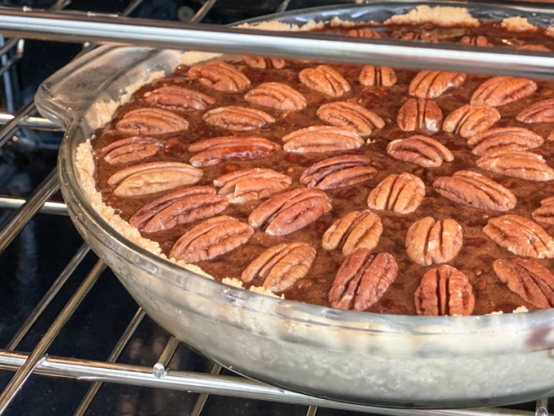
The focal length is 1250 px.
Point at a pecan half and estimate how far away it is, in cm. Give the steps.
Pixel: (178, 209)
Opposite edges: (129, 223), (224, 197)
Apparent size = sqrt((224 - 129)^2 + (223 - 197)^2) = 98 px
Physical size: about 3.2 cm
Distance from the camera = focal length * physical size / apparent size = 1250 * 3.2 / 98 = 40.8 cm
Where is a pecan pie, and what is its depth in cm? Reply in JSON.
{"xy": [424, 176], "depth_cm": 42.8}
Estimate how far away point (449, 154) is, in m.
0.439
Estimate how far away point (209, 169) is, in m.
0.431
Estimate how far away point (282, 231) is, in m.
0.399
